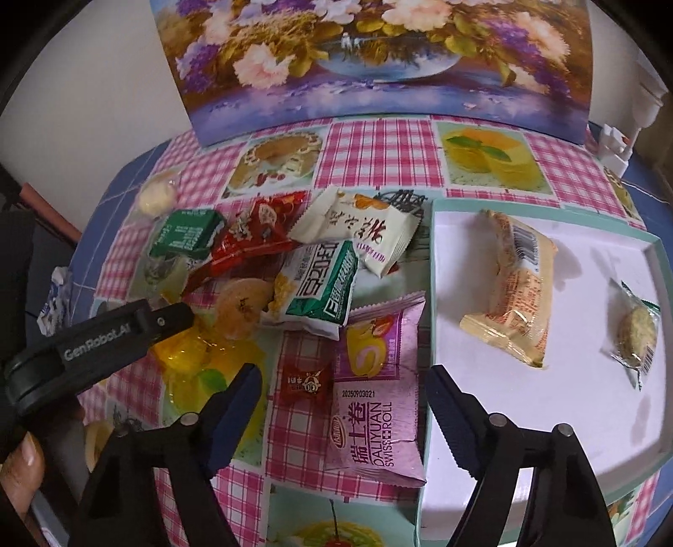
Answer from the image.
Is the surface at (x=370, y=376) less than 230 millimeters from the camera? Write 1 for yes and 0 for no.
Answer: 1
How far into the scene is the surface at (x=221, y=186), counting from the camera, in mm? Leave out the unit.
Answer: 277
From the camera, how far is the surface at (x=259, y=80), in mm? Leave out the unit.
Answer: 244
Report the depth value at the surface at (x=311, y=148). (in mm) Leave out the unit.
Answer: 264
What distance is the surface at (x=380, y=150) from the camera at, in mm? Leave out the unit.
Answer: 240
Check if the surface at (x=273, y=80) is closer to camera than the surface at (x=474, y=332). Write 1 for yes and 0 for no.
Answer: 0
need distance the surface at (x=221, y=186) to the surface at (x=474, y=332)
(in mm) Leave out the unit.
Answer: 311
